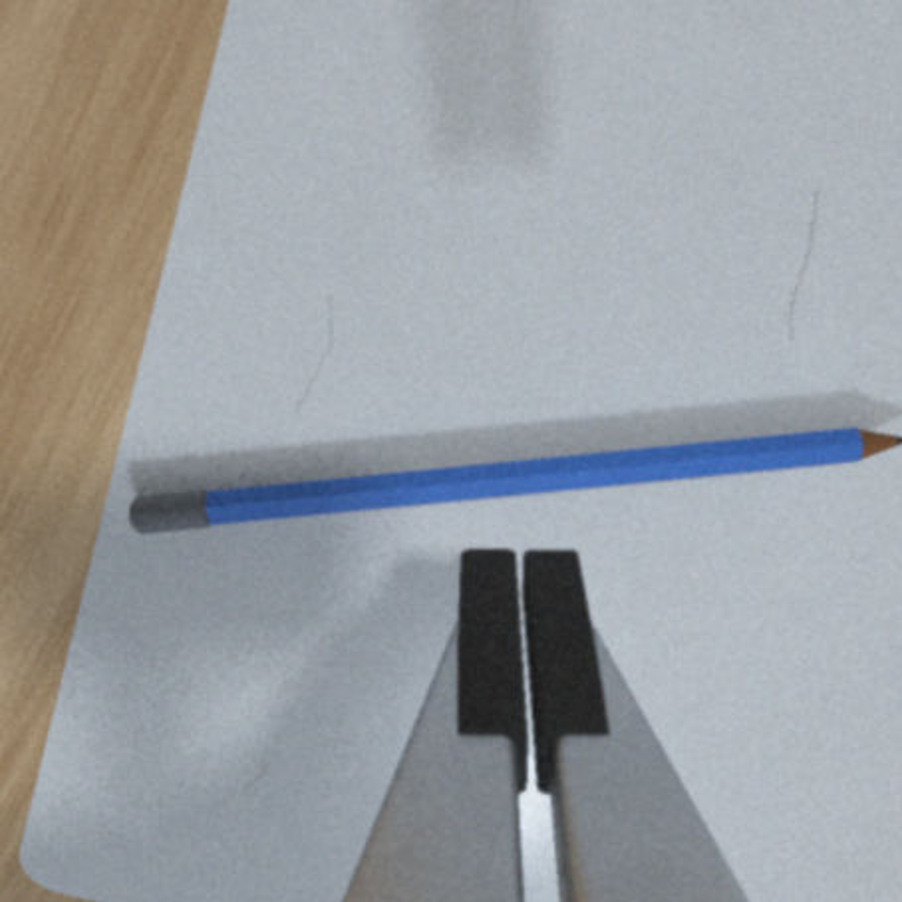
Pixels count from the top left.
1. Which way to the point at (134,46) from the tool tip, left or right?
Left, as far as I can tell.
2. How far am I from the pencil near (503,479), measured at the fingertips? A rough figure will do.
Distance is 4 cm.
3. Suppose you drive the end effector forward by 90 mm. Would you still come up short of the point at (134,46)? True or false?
false
